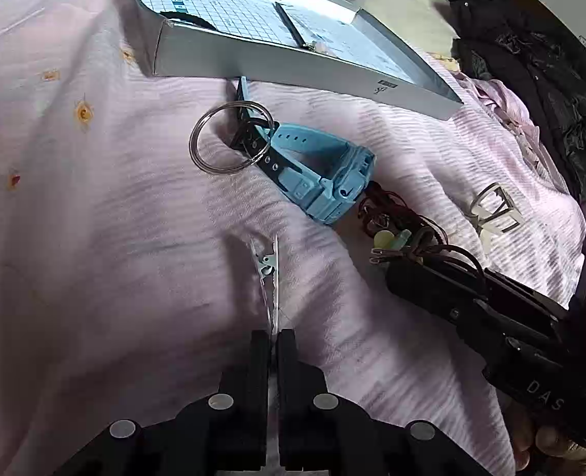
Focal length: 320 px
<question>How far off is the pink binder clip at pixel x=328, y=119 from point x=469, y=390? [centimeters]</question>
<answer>I can't spot any pink binder clip.</answer>
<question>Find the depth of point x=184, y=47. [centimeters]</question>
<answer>Close to 14.4 centimetres.</answer>
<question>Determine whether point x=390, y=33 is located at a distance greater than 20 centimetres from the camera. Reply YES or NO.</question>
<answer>YES.</answer>
